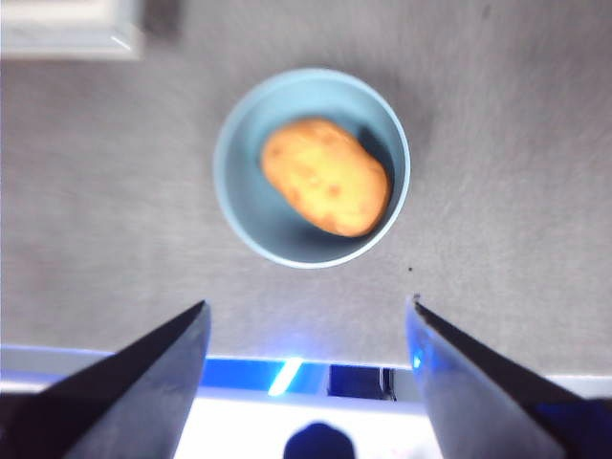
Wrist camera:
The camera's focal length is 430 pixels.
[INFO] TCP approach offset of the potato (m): 0.141
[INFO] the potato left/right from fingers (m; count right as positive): 0.002
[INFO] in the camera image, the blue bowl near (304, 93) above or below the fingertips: above
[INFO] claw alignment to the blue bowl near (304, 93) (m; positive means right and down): -0.005, -0.053
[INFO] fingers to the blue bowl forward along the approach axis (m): 0.179
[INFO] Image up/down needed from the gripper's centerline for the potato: up
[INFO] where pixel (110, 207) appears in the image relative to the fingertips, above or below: above
